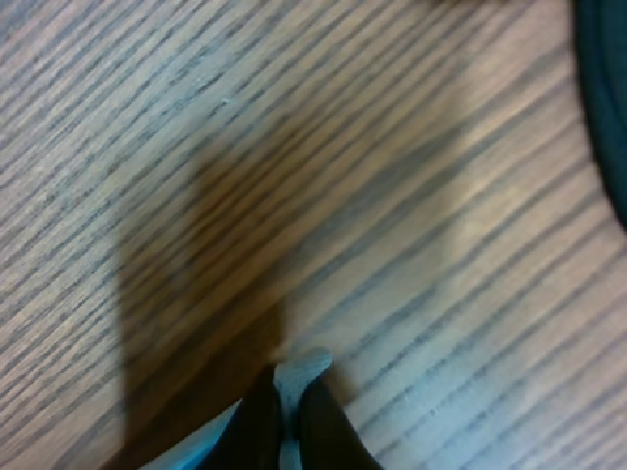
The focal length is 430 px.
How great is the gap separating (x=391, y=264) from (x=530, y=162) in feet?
0.140

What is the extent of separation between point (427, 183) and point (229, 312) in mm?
59

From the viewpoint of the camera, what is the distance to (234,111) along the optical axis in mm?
98

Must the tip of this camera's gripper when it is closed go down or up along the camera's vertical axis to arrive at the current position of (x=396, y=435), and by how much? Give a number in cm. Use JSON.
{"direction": "down", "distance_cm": 2.1}

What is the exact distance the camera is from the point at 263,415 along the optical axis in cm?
6.8

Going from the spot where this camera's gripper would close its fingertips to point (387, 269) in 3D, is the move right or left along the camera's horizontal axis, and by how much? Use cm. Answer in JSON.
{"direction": "right", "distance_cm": 2.4}

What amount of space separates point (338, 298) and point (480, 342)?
0.040 meters

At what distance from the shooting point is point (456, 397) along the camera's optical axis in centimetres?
11.8

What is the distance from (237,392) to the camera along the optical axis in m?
0.111

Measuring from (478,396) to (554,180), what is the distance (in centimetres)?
6.0

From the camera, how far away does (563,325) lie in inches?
4.60

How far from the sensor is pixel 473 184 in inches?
4.22

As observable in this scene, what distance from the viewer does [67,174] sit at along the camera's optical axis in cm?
9.6

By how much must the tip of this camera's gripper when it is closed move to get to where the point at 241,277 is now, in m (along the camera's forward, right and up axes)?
(0.010, -0.012, 0.024)

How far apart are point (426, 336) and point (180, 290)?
65 millimetres

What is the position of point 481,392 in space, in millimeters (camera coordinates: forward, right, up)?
(118, 46, -43)

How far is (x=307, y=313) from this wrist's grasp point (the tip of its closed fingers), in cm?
2.0

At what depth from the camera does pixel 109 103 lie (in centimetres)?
9.5

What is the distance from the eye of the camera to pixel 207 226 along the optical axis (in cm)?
10.2

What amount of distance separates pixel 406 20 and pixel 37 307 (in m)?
0.113

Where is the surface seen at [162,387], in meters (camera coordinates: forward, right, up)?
(0.108, -0.039, -0.040)

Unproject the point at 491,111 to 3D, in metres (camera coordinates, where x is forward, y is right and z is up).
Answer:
(0.104, 0.043, 0.030)
